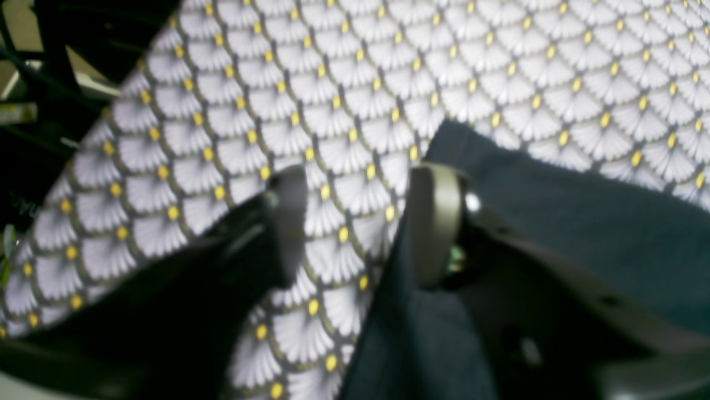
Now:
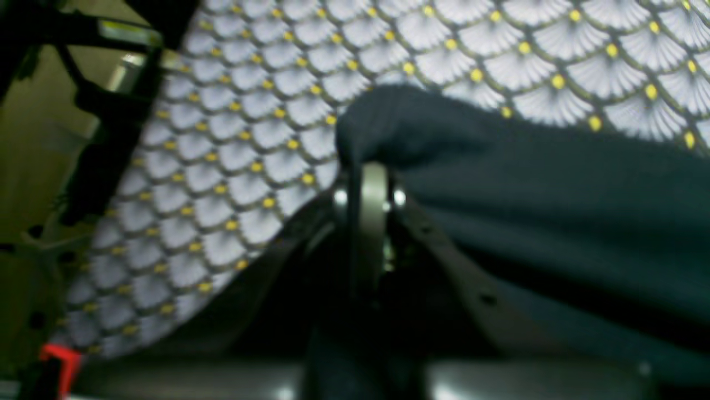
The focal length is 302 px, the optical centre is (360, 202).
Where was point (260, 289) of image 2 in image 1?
on the gripper
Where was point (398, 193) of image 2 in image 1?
moved
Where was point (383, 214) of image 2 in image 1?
moved
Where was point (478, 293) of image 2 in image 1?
on the gripper
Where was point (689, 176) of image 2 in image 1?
out of view
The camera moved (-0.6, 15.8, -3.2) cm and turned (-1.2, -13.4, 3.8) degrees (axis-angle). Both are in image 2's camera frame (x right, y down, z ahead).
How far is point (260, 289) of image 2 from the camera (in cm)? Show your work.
Match in image 1: it moves with the camera, so can't triangulate
Depth by eye ≈ 6.4 cm
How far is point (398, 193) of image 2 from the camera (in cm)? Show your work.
Match in image 1: it moved, so can't triangulate
Depth by eye ≈ 10.1 cm
